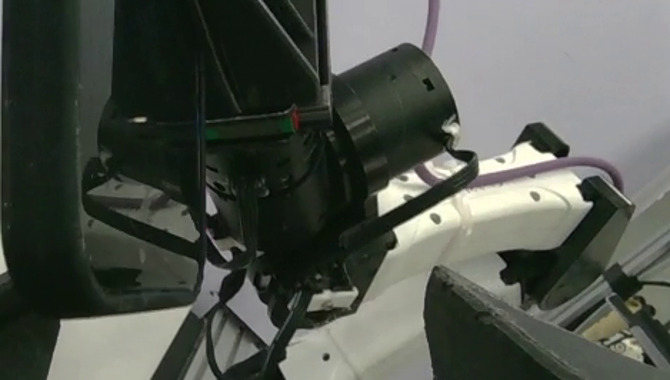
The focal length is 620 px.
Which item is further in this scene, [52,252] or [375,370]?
[375,370]

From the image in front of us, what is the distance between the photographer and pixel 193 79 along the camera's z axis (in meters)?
0.154

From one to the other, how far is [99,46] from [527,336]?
8.3cm

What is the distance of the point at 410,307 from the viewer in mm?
479

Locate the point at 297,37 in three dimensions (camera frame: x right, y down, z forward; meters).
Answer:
(-0.011, -0.044, 0.182)

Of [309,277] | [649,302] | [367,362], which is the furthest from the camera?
[649,302]

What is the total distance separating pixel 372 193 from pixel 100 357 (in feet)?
1.321

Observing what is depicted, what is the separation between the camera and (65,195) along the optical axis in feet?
0.264

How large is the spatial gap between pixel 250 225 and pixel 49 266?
186mm

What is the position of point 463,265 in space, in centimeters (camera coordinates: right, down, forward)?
(8.9, 5.3, 44.9)

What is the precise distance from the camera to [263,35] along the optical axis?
6.08 inches

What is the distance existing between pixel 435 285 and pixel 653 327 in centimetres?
58.9

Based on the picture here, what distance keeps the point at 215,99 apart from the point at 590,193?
1.091 ft

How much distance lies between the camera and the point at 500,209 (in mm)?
394

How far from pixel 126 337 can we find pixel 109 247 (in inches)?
22.73

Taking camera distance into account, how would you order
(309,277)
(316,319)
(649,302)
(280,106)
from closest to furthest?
(280,106) < (309,277) < (316,319) < (649,302)

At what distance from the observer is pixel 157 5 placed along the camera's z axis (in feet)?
0.456

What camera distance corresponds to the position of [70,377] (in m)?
0.516

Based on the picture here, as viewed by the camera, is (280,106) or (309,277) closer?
(280,106)

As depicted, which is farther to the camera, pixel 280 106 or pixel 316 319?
pixel 316 319

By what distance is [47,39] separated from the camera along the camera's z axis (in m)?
0.082

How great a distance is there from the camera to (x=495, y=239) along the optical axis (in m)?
0.409

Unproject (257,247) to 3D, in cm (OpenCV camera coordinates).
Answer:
(-3.6, 2.7, 28.4)
